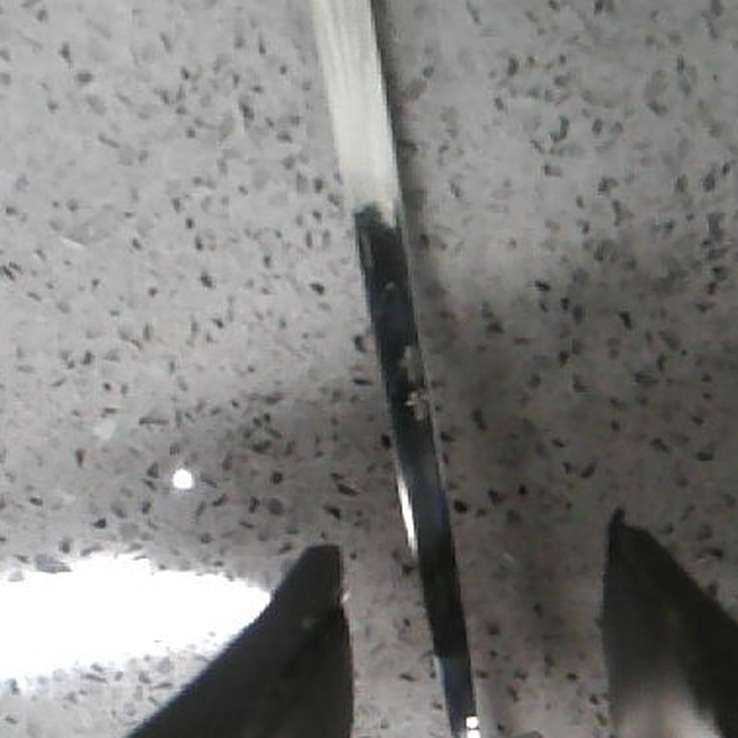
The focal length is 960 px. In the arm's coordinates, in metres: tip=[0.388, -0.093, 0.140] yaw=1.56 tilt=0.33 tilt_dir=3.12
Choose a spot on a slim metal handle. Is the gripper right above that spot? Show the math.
Slim metal handle: at (379, 291)
Spot straight below the gripper: (483, 553)
Offset right in the image ≈ -0.014 m
Offset up in the image ≈ 0.039 m
Image right, in the arm's axes = (cos(yaw), sin(yaw)) = (cos(1.56), sin(1.56)) = (0.011, 1.000)
Image up, in the arm's axes = (-sin(yaw), cos(yaw)) = (-1.000, 0.011)
Move = offset right × image right + offset up × image up = -0.014 × (0.011, 1.000) + 0.039 × (-1.000, 0.011) = (-0.039, -0.014) m
Target = tip + move = (0.388, -0.093) + (-0.039, -0.014) = (0.349, -0.107) m
Distance to move = √((-0.039)² + (-0.014)²) = 0.041 m
Lined up (within 0.02 m)? 0.041 ≥ 0.02, so no
